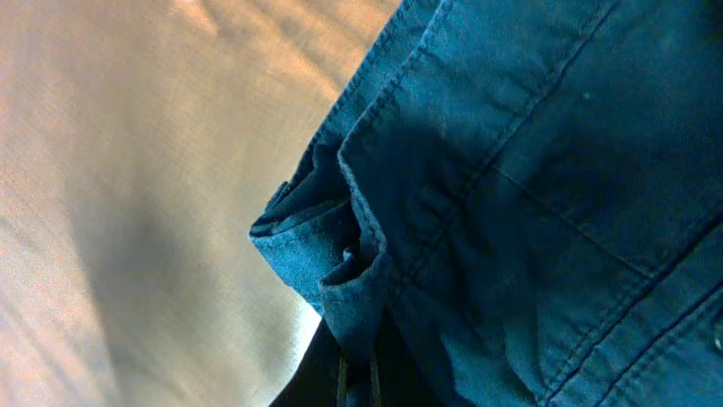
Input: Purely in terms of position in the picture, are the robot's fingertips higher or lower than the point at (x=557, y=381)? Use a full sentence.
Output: The robot's fingertips are higher in the picture.
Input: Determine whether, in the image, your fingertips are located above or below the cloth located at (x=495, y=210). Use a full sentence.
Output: The fingertips appear below the cloth located at (x=495, y=210) in the image.
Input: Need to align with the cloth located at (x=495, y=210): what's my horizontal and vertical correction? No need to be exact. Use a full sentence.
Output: Aligning the claw with the cloth located at (x=495, y=210) in the gripper's frame takes 45 mm right and 19 mm up.
